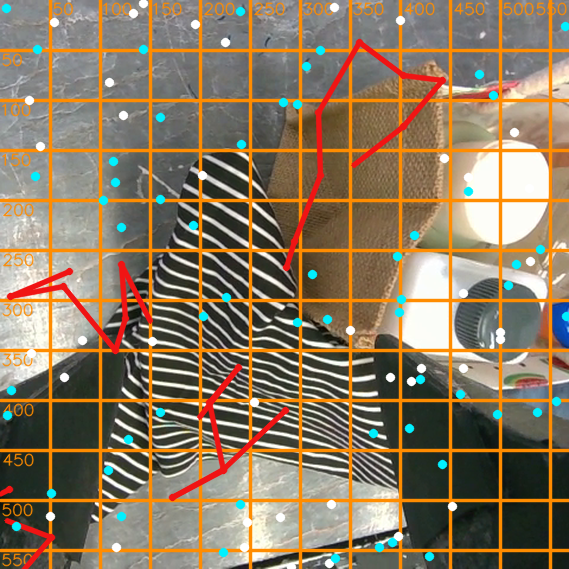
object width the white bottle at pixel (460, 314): 0.04 m.
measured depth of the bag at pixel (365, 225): 0.25 m.
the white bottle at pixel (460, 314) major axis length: 0.06 m.
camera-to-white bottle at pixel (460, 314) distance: 0.20 m.
